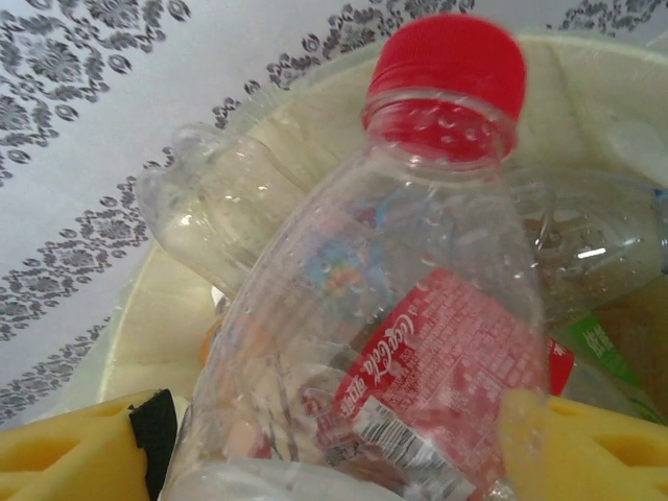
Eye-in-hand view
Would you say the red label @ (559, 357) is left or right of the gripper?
right
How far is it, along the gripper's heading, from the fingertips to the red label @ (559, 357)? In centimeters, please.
approx. 1.7 cm
